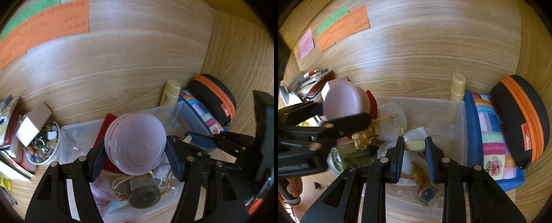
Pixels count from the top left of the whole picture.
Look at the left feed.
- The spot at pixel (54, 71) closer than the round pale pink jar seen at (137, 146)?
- No
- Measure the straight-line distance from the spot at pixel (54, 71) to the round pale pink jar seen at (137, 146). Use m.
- About 0.181 m, straight-line.
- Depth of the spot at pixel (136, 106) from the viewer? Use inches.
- Looks like 10.9 in.
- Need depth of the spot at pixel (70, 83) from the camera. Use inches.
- The camera is 6.4 in from the spot at pixel (70, 83).
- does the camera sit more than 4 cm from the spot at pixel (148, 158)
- Yes
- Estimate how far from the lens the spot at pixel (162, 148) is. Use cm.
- Its depth is about 9.4 cm.
